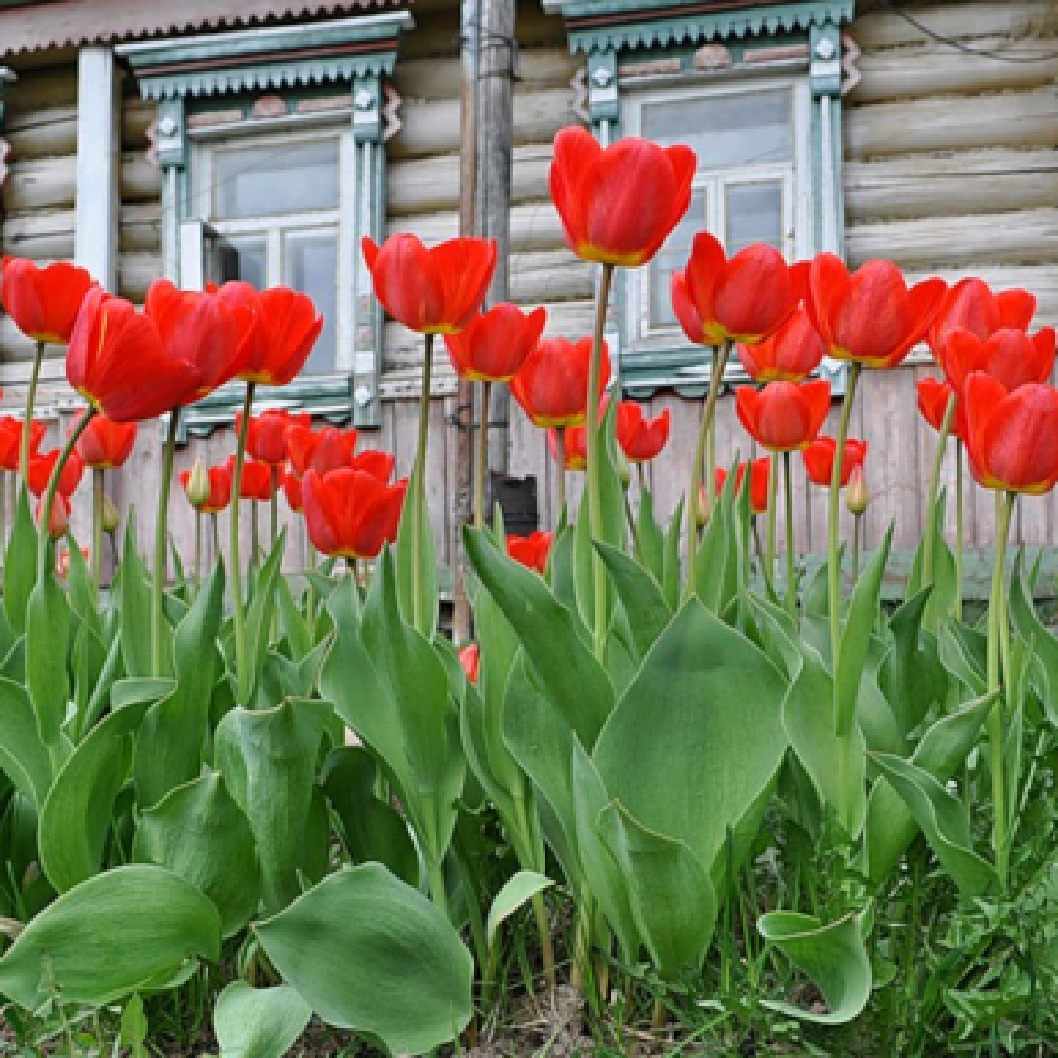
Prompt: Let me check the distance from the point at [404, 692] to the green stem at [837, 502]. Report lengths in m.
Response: 0.23 meters

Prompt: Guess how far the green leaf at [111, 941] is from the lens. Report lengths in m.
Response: 0.99 meters

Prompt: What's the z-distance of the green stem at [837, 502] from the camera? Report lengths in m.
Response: 1.04 meters

